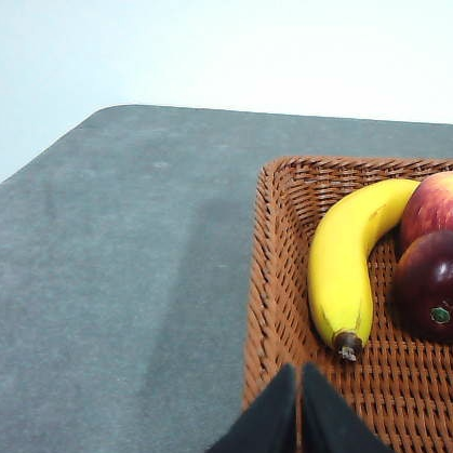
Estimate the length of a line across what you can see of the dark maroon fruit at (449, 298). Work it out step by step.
Real size: about 6.4 cm
Edge pixels: (449, 230), (449, 340)
Apparent size = 340 - 230 = 110 px
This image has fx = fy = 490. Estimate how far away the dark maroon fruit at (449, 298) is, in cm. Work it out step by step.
Depth = focal length * real size / apparent size = 490 * 6.4 / 110 = 28.5 cm
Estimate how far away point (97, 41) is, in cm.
64.1
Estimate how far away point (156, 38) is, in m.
0.638
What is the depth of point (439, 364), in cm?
27.9
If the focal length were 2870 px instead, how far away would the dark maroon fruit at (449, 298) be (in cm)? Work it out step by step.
Depth = focal length * real size / apparent size = 2870 * 6.4 / 110 = 167.0 cm
